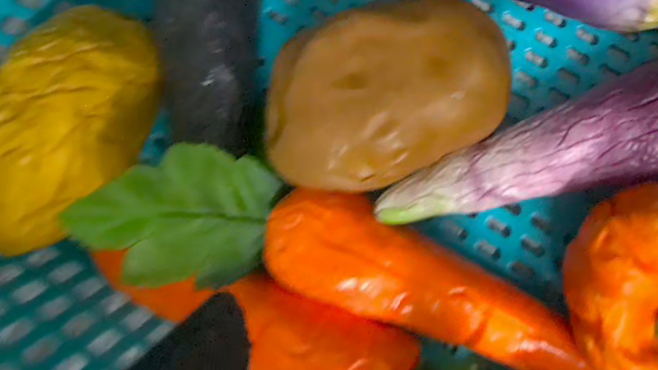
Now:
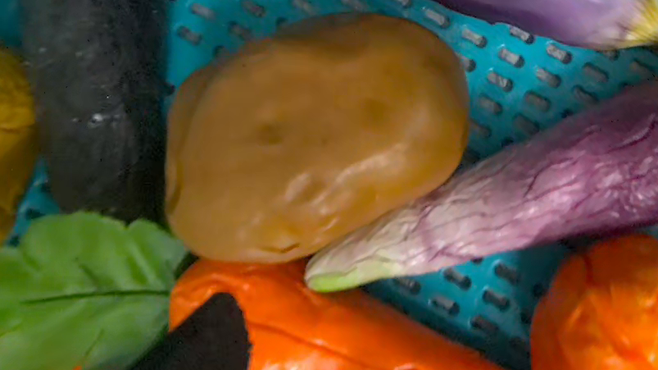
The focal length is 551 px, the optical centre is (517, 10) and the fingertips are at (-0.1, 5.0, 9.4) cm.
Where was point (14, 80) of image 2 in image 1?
[146, 45]
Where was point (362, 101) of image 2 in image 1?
[429, 57]
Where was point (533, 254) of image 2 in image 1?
[564, 204]
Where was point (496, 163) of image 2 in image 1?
[534, 121]
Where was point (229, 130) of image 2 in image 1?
[323, 77]
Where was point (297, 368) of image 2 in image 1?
[368, 284]
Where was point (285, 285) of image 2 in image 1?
[359, 216]
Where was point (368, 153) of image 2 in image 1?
[433, 98]
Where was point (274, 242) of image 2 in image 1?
[357, 171]
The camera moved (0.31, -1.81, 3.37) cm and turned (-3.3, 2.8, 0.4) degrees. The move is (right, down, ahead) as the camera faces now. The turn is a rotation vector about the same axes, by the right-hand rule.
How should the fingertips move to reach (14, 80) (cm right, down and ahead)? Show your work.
Same point in image 1: (146, 45)
Lens distortion: small
Corrected for the turn = (146, 45) rotated by (3.3, -2.8, -0.4) degrees = (107, 17)
Shift in x = 107 − 14 = 93 px
Pixels from centre = 107 − 517 = -410 px
Depth = (focal length × move right − pixels from centre × move ahead) ÷ shift = (551 × 0.31 − (-410) × 3.37) ÷ 93 = (170.81 − (-1381.7)) ÷ 93 = 1552.51 ÷ 93 = 16.7 cm
Right of the camera = (x − centre x) × depth ÷ focal length = (14 − 517) × 16.7 ÷ 551 = -15.2 cm
Down from the camera = (y − centre y) × depth ÷ focal length = (80 − 10) × 16.7 ÷ 551 = 2.1 cm
Offset = (right, down, depth) − fingertips = (-15.2, 2.1, 16.7) − (-0.1, 5.0, 9.4) = (-15.1, -2.9, 7.3) cm
Between the fingers? no
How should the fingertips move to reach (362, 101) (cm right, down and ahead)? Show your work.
Same point in image 1: (429, 57)
Lens distortion: small
Corrected for the turn = (429, 57) rotated by (3.3, -2.8, -0.4) degrees = (402, 26)
Shift in y = 26 − 101 = -75 px
Pixels from centre = 26 − 10 = 16 px
Depth = (focal length × move down − pixels from centre × move ahead) ÷ shift = (551 × (-1.81) − 16 × 3.37) ÷ (-75) = (-997.31 − 53.92) ÷ (-75) = -1051.23 ÷ (-75) = 14.0 cm
Right of the camera = (x − centre x) × depth ÷ focal length = (362 − 517) × 14.0 ÷ 551 = -3.9 cm
Down from the camera = (y − centre y) × depth ÷ focal length = (101 − 10) × 14.0 ÷ 551 = 2.3 cm
Offset = (right, down, depth) − fingertips = (-3.9, 2.3, 14.0) − (-0.1, 5.0, 9.4) = (-3.8, -2.7, 4.6) cm
Between the fingers? no
